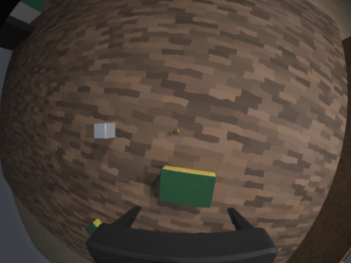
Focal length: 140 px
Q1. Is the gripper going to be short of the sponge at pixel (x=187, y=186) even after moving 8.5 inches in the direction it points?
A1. no

